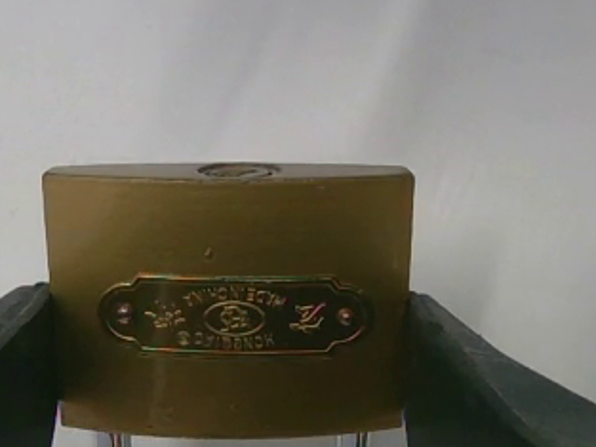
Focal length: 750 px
measured depth of the surface at (x=444, y=428) - 11.1 centimeters
the brass padlock @ (x=231, y=330) range from camera - 13.3 centimeters
real distance the brass padlock @ (x=231, y=330) to the surface at (x=547, y=187) - 13.6 centimeters
